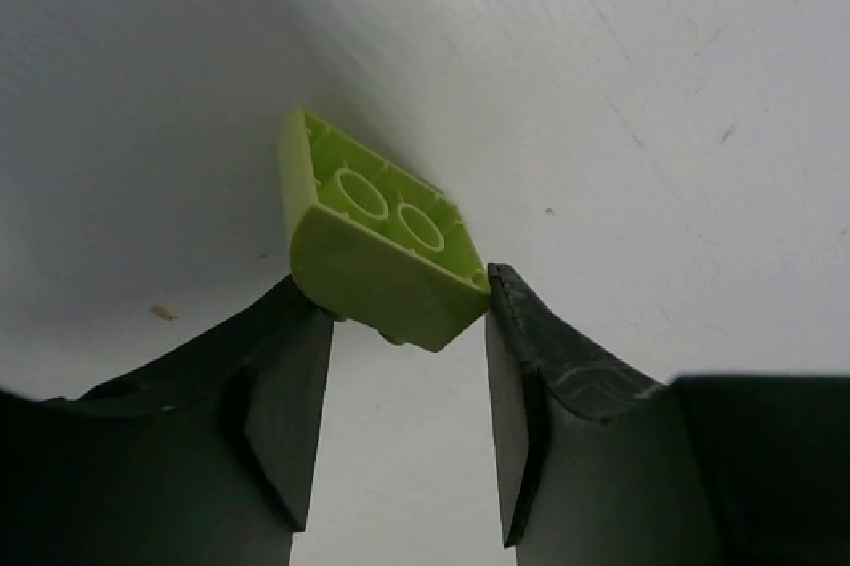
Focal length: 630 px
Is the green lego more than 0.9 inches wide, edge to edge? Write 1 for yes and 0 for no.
1
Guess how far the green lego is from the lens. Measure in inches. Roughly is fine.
The depth of the green lego is 4 inches.
